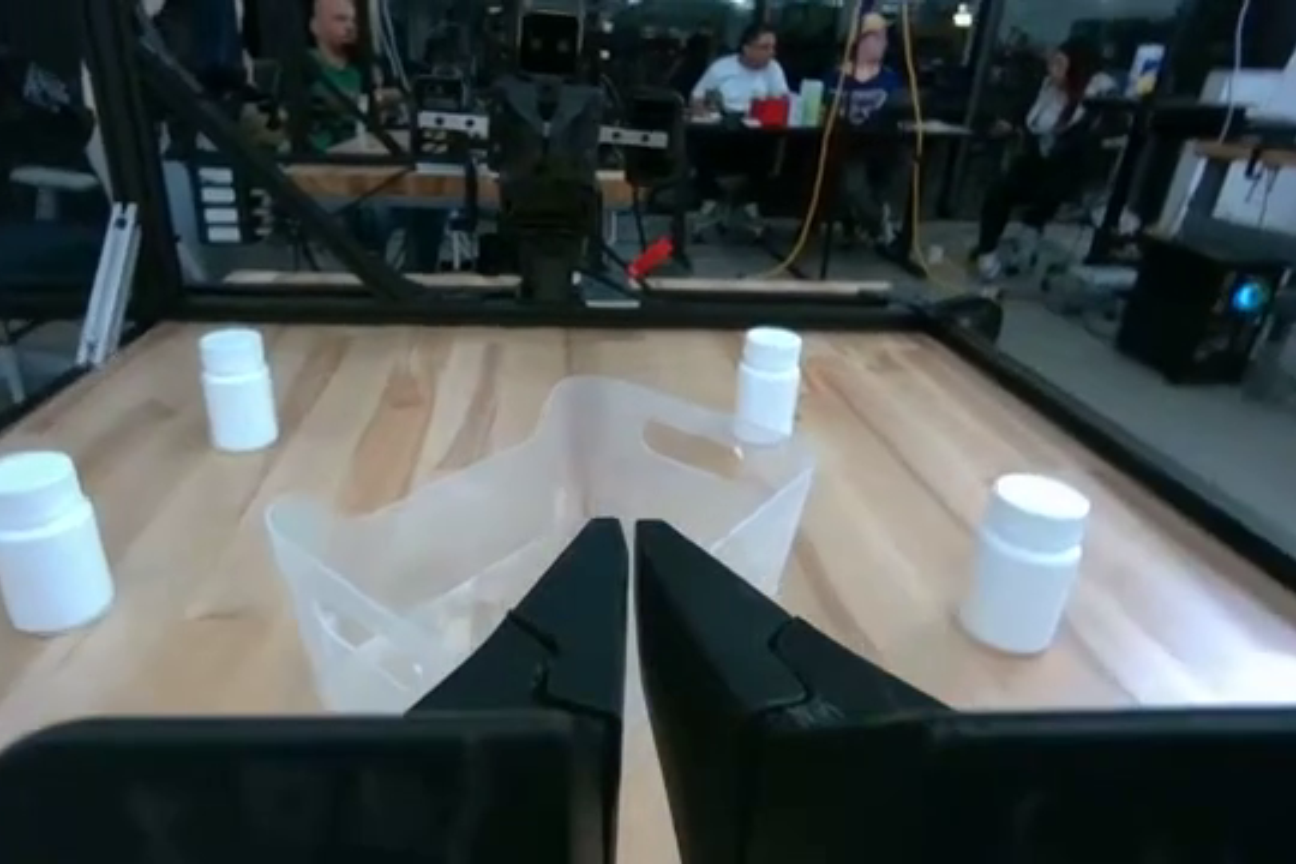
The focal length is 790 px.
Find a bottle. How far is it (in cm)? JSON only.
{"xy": [39, 536], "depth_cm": 32.3}
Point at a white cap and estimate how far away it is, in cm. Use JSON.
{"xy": [30, 481], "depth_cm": 32.0}
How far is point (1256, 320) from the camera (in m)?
3.020
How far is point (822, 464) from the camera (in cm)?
50.8
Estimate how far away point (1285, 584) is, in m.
0.391
